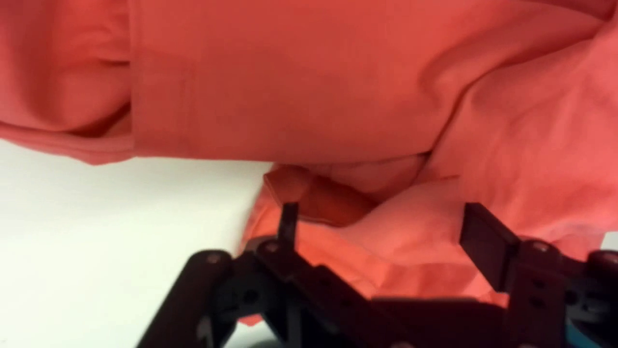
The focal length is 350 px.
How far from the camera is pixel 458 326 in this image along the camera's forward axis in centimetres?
8.7

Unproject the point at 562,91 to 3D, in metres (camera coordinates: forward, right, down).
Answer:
(0.163, 0.116, -0.039)

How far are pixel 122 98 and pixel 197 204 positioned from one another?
0.235 feet

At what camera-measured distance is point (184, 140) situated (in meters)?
0.15

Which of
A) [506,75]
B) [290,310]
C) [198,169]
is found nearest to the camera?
[290,310]

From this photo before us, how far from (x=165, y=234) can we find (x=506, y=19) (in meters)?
0.20

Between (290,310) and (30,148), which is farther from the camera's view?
(30,148)

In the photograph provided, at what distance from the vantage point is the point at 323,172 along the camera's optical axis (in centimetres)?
18.4

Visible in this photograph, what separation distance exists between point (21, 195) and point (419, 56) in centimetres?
20.4

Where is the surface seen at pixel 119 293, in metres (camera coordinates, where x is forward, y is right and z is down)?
(0.215, -0.116, 0.072)

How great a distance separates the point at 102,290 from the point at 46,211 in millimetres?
59

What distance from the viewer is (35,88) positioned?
13.1 centimetres

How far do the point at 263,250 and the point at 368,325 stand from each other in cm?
5.0

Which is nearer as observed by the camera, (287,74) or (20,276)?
(287,74)

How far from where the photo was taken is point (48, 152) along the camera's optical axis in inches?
5.61

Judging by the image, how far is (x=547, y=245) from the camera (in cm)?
11.8

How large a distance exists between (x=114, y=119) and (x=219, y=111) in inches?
1.72

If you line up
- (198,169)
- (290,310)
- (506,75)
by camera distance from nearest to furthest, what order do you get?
(290,310), (506,75), (198,169)

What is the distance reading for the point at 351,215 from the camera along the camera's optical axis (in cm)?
17.4

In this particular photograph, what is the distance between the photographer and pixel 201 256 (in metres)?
0.11

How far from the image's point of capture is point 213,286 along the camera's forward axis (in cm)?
9.9

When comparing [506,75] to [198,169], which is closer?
[506,75]

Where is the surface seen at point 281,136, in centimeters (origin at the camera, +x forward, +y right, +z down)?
(15.7, -1.3, -1.7)
